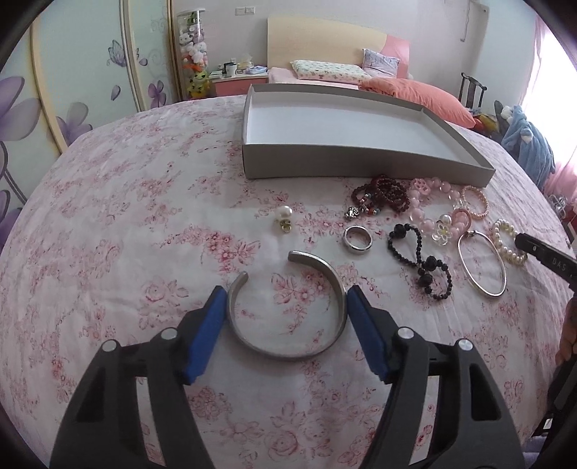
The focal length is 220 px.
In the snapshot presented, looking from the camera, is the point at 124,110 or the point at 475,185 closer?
the point at 475,185

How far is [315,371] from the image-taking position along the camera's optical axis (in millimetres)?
100

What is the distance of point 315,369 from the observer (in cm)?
10.0

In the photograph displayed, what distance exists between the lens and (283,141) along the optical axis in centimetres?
22.8

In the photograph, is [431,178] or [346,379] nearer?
[346,379]

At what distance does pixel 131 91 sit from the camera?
89.1cm

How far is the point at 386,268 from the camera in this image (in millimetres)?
139

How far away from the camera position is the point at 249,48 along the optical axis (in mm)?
1480

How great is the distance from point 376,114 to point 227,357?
0.380 meters

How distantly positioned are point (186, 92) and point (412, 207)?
2.221 m

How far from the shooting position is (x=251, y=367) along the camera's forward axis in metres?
0.099

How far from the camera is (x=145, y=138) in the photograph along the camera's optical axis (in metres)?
0.243

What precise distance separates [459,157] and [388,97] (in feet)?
0.522

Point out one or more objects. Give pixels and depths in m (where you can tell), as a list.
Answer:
- box [249,144]
- metal cuff [289,307]: 0.121 m
- bed cover [144,217]: 0.157 m

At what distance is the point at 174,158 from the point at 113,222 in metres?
0.096

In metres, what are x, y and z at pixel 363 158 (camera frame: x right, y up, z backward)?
(0.065, 0.067, -0.176)

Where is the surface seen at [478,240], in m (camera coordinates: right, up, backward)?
(0.188, -0.005, -0.159)

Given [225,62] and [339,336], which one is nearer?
[339,336]
